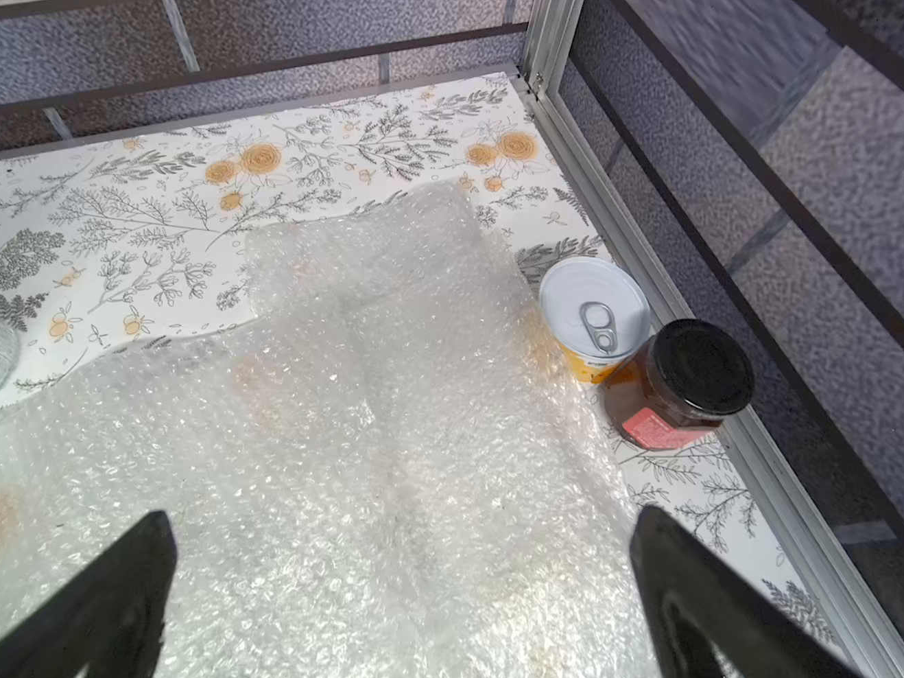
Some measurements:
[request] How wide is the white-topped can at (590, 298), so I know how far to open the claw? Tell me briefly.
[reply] That'd be about 72 millimetres.
